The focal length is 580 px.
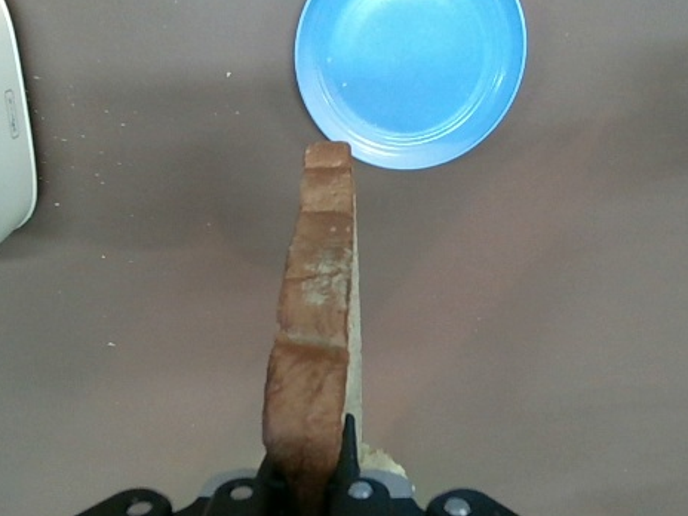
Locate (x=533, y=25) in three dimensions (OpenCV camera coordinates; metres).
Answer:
(0.168, -0.206, 0.497)

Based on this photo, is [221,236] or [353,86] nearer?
[353,86]

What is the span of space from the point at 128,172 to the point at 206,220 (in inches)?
3.23

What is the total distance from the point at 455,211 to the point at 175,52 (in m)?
0.299

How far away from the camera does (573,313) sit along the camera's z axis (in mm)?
647

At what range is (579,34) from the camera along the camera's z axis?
0.505 m

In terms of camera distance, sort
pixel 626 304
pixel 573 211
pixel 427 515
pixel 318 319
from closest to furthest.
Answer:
1. pixel 427 515
2. pixel 318 319
3. pixel 573 211
4. pixel 626 304

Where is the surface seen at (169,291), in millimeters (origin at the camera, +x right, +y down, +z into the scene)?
(-173, 33, 576)

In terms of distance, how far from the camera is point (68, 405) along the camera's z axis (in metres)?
0.625

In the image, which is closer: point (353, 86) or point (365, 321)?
point (353, 86)

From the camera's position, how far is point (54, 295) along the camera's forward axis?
56.4 cm

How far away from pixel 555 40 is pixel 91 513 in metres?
0.521

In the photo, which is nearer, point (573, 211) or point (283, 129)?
point (283, 129)

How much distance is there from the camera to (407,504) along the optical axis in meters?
0.121

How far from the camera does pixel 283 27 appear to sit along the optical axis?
0.474 meters

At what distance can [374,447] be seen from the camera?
703 millimetres

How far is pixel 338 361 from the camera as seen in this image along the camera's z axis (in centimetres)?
12.8

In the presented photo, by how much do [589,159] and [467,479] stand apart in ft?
1.425

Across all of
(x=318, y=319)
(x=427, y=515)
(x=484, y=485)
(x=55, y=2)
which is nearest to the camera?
(x=427, y=515)

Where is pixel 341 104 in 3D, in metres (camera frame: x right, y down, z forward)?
(-0.002, -0.136, 0.502)

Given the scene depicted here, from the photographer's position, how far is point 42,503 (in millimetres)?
683

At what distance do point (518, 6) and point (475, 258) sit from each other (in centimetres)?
25.0

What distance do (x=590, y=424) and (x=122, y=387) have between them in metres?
0.564
